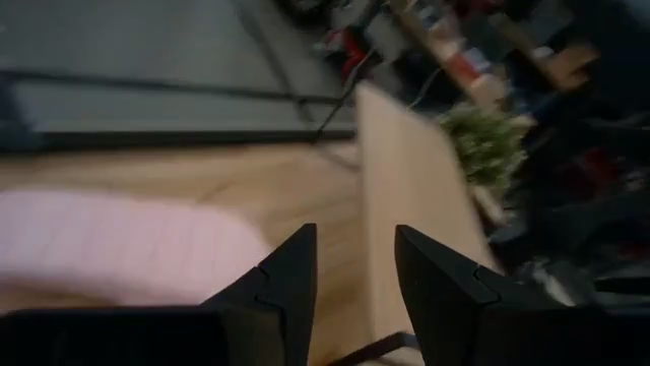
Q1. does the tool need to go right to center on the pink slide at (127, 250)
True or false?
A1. False

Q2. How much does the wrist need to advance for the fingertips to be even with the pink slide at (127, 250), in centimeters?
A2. Looks like 13.9 cm.

